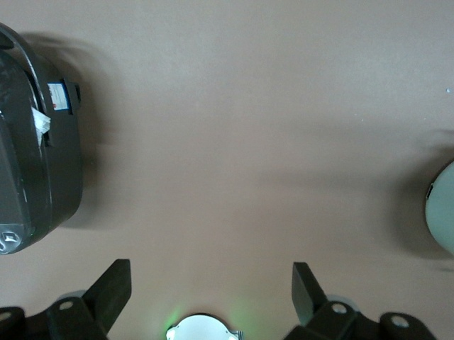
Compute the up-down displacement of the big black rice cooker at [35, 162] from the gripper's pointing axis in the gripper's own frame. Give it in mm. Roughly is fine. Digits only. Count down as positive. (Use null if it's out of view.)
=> -55
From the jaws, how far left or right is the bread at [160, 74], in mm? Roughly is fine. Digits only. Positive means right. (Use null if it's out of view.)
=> null
